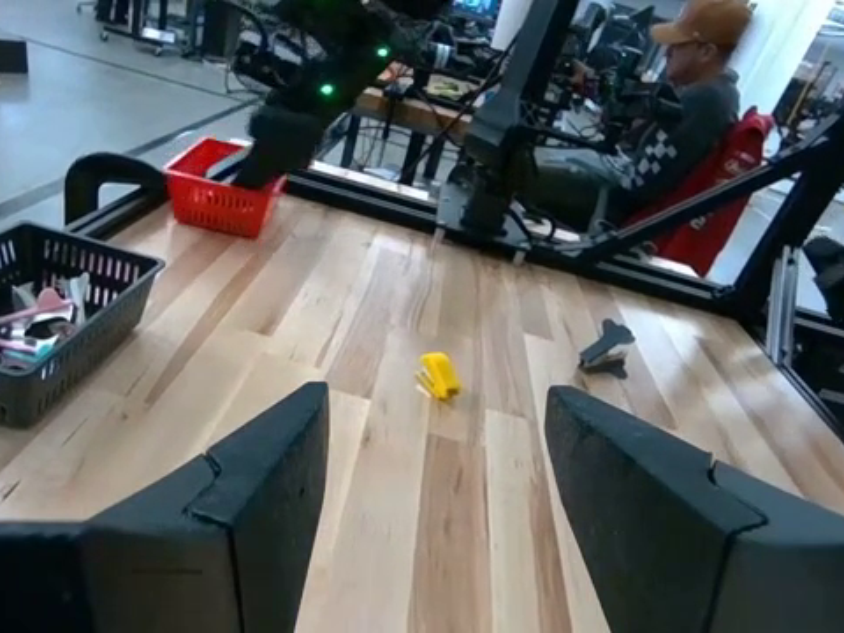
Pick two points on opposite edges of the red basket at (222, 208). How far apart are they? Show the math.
Real size ≈ 11.1 cm
Edge pixels: (168, 174), (276, 198)
Size in the image = √((276 - 168)² + (198 - 174)²) = 111 px
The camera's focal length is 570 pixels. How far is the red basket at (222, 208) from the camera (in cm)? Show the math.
Depth = focal length · real size / size in the image = 570 · 11.1 / 111 = 57.0 cm
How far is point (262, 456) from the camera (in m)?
0.075
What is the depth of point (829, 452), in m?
0.523
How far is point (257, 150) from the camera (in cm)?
53.9
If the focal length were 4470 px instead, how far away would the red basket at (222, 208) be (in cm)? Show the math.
Depth = focal length · real size / size in the image = 4470 · 11.1 / 111 = 447.0 cm
